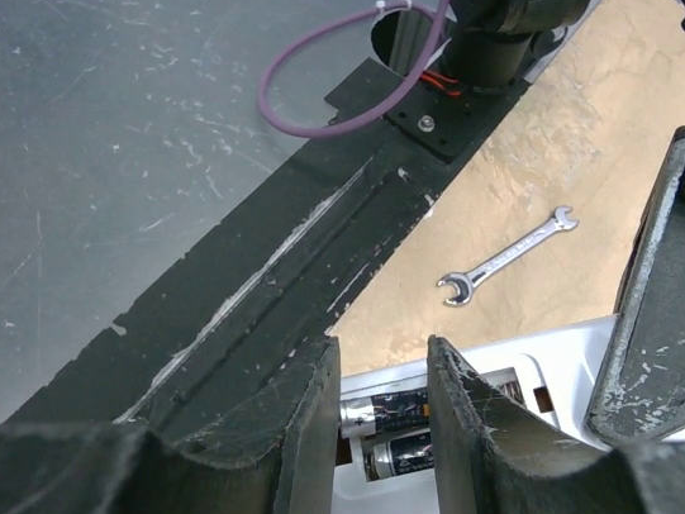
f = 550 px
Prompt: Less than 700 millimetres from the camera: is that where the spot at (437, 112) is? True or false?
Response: True

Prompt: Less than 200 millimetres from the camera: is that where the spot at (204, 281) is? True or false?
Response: False

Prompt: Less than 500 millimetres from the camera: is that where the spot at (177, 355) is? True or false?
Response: True

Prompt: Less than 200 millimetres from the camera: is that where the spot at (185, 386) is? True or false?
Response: False

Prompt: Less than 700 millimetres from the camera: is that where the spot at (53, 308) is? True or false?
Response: True

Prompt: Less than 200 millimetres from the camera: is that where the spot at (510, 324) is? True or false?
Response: False

